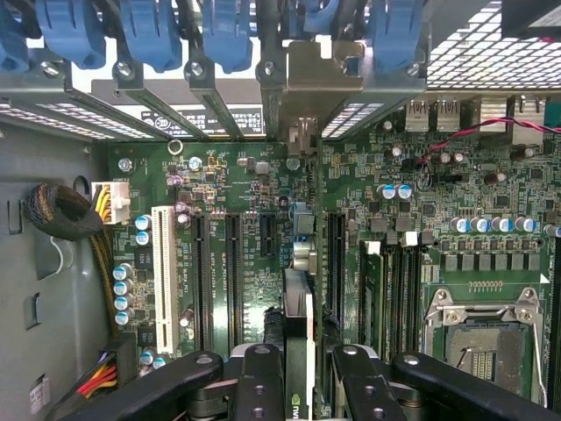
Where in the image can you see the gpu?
[298,307]

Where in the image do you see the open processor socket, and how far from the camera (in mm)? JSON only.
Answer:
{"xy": [478, 338], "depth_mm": 215}

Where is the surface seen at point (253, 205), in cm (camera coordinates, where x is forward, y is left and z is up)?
(20.8, 1.6, 0.5)

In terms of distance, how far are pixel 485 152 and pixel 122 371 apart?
0.249 metres

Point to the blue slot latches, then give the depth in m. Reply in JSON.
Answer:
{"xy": [149, 34], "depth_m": 0.082}

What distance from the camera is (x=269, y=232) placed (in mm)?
207

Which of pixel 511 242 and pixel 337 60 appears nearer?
pixel 337 60

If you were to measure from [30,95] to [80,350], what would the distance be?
0.142m

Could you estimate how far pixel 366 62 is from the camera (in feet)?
0.316

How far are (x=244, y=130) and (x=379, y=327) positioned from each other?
14.4 cm

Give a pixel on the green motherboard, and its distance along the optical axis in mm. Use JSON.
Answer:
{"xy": [437, 201], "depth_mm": 210}

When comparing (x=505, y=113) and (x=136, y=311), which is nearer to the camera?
(x=505, y=113)

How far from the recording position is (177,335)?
0.207m

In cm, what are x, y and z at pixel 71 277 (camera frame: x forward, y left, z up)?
(17.9, 10.9, -3.3)

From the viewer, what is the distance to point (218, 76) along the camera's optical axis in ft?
0.333

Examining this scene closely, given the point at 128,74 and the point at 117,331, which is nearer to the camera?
the point at 128,74

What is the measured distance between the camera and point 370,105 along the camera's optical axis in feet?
0.376

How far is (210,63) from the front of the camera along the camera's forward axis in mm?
94

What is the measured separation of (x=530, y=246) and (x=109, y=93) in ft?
0.795

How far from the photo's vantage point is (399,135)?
0.204m

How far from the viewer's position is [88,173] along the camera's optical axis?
0.639 feet
